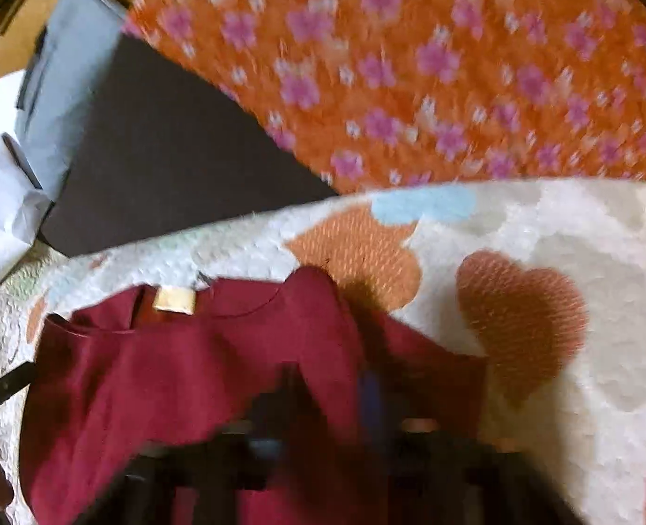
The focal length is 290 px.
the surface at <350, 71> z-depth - 19.5 cm
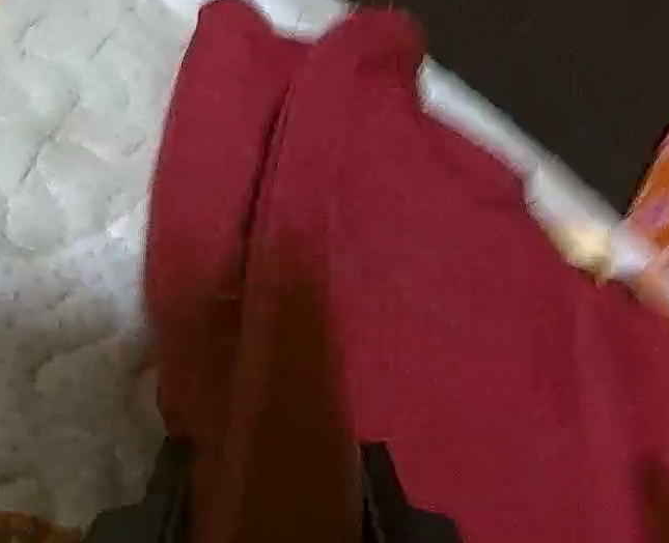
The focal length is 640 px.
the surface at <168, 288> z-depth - 14.2 cm
